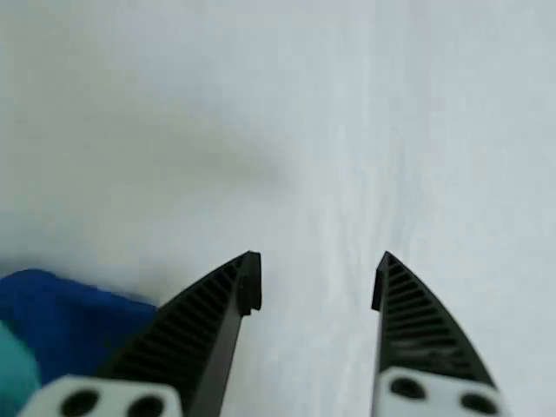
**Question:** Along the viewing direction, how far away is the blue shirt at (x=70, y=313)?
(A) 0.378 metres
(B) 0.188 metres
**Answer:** (B) 0.188 metres

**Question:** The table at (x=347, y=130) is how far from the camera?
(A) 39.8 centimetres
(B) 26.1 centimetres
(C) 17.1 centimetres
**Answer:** (C) 17.1 centimetres

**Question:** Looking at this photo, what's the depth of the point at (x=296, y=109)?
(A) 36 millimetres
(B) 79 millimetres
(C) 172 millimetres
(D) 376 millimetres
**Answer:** (C) 172 millimetres

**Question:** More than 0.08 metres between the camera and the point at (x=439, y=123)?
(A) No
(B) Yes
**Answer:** (B) Yes

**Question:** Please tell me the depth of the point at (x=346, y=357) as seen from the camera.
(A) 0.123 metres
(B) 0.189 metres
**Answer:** (B) 0.189 metres

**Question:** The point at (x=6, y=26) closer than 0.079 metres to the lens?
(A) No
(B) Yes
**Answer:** (A) No

